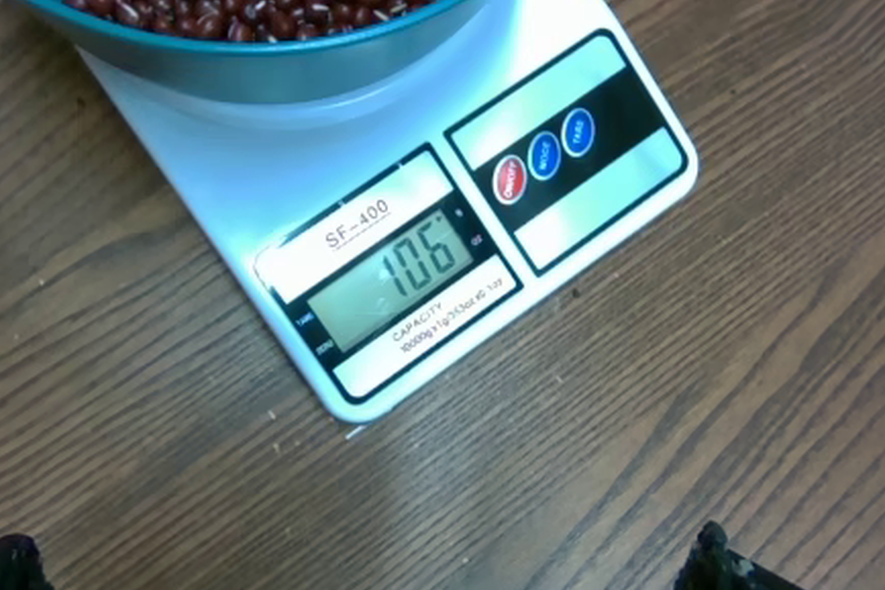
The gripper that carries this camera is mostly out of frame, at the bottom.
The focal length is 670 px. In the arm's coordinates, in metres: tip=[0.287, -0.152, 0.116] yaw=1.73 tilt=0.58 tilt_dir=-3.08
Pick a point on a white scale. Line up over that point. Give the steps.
White scale: pixel (404, 205)
Going straight down, the gripper lands at: (344, 487)
Error right in the image ≈ 0.017 m
Error up in the image ≈ 0.089 m
Image right, in the arm's axes = (cos(yaw), sin(yaw)) = (cos(1.73), sin(1.73)) = (-0.159, 0.987)
Image up, in the arm's axes = (-sin(yaw), cos(yaw)) = (-0.987, -0.159)
Move = error right × image right + error up × image up = 0.017 × (-0.159, 0.987) + 0.089 × (-0.987, -0.159) = (-0.091, 0.003) m
Target = tip + move = (0.287, -0.152) + (-0.091, 0.003) = (0.196, -0.149) m
Distance to move = √((-0.091)² + 0.003²) = 0.091 m
Lined up to begin with (within 0.02 m)? 0.091 ≥ 0.02, so no
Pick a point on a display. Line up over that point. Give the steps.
Display: pixel (408, 266)
Going straight down, the gripper lands at: (344, 487)
Error right in the image ≈ 0.018 m
Error up in the image ≈ 0.071 m
Image right, in the arm's axes = (cos(yaw), sin(yaw)) = (cos(1.73), sin(1.73)) = (-0.159, 0.987)
Image up, in the arm's axes = (-sin(yaw), cos(yaw)) = (-0.987, -0.159)
Move = error right × image right + error up × image up = 0.018 × (-0.159, 0.987) + 0.071 × (-0.987, -0.159) = (-0.073, 0.006) m
Target = tip + move = (0.287, -0.152) + (-0.073, 0.006) = (0.214, -0.146) m
Distance to move = √((-0.073)² + 0.006²) = 0.073 m
Lined up to begin with (within 0.02 m)? 0.073 ≥ 0.02, so no
